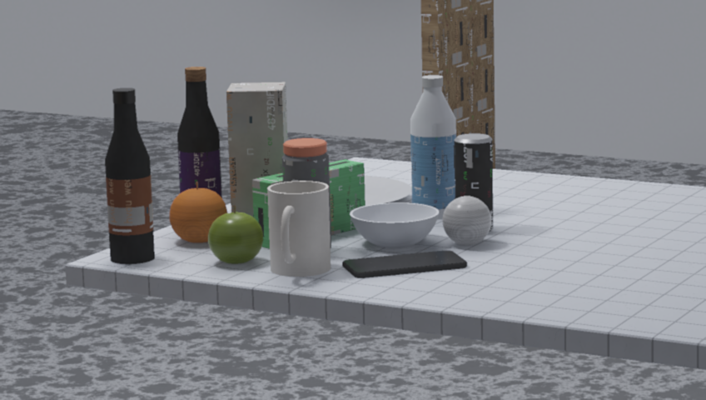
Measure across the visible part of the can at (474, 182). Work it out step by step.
True size ≈ 5.2 cm
Endpoints: (454, 183), (492, 182)
Apparent size = sqrt((492 - 454)^2 + (183 - 182)^2) = 38 px
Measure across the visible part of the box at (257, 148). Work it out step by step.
True size ≈ 7.6 cm
Endpoints: (229, 150), (283, 148)
Apparent size = sqrt((283 - 229)^2 + (150 - 148)^2) = 54 px
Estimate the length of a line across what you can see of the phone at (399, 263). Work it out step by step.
True size ≈ 15.5 cm
Endpoints: (347, 269), (462, 258)
Apparent size = sqrt((462 - 347)^2 + (269 - 258)^2) = 116 px
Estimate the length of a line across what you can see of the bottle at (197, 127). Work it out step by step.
True size ≈ 17.0 cm
Endpoints: (195, 66), (200, 187)
Apparent size = sqrt((200 - 195)^2 + (187 - 66)^2) = 121 px
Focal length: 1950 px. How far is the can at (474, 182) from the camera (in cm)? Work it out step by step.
Depth = focal length * true size / apparent size = 1950 * 5.2 / 38 = 266.8 cm
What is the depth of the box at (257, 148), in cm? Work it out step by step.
Depth = focal length * true size / apparent size = 1950 * 7.6 / 54 = 274.4 cm
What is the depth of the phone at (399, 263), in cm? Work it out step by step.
Depth = focal length * true size / apparent size = 1950 * 15.5 / 116 = 260.6 cm
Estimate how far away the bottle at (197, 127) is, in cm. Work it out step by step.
Depth = focal length * true size / apparent size = 1950 * 17.0 / 121 = 274.0 cm
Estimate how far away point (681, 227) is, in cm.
271.7
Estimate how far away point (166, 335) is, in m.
5.120
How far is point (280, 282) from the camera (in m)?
2.483
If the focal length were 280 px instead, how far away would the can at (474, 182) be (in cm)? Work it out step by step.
Depth = focal length * true size / apparent size = 280 * 5.2 / 38 = 38.3 cm
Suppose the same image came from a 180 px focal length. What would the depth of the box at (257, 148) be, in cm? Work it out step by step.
Depth = focal length * true size / apparent size = 180 * 7.6 / 54 = 25.3 cm
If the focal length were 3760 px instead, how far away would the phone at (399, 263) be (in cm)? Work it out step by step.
Depth = focal length * true size / apparent size = 3760 * 15.5 / 116 = 502.4 cm
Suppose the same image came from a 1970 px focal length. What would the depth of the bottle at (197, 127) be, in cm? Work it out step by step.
Depth = focal length * true size / apparent size = 1970 * 17.0 / 121 = 276.8 cm
